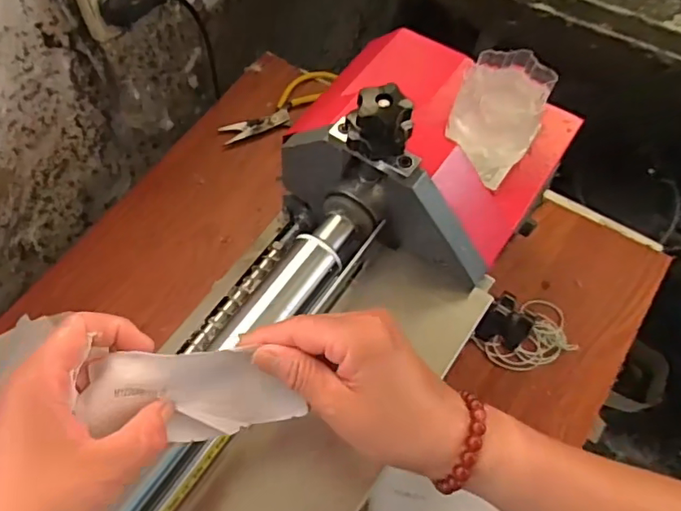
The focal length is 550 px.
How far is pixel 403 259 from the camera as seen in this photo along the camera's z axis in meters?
0.47

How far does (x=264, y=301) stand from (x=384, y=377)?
15.7 centimetres

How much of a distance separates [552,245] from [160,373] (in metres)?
0.56

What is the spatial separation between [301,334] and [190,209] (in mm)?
453

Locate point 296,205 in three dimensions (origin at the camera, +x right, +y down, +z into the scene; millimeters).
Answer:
(-46, -49, 537)

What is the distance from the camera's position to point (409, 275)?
46.6 cm

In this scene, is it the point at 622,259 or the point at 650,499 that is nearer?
the point at 650,499

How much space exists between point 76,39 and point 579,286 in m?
0.66

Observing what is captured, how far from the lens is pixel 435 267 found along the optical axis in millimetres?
469

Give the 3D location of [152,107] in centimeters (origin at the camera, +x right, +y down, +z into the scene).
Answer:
(-26.7, -21.0, 74.7)

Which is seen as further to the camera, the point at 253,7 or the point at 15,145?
the point at 253,7

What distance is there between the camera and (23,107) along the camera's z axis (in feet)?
2.03

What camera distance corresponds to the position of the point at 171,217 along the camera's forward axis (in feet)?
2.29

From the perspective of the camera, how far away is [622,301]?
0.67 m

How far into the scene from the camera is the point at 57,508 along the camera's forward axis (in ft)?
0.72

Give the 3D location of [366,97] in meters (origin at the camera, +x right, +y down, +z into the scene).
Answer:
(0.016, -0.107, 0.378)

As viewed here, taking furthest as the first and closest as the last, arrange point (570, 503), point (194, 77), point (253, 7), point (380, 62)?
point (253, 7)
point (194, 77)
point (380, 62)
point (570, 503)

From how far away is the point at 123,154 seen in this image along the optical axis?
0.82 meters

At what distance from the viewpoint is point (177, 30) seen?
31.49 inches

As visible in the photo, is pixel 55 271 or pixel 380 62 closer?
pixel 380 62

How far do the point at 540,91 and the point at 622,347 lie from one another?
12.13 inches

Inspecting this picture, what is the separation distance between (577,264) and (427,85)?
0.963 ft

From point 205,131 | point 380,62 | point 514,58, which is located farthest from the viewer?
point 205,131
